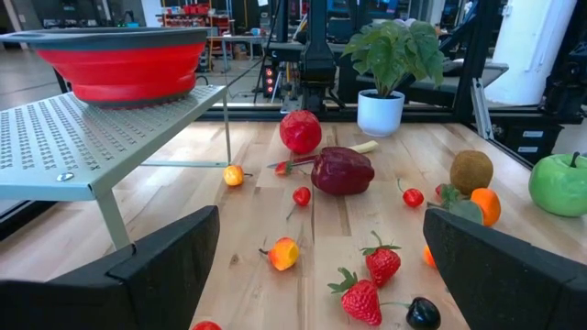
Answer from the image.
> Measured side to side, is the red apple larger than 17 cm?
No.
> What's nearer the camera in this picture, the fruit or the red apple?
The fruit.
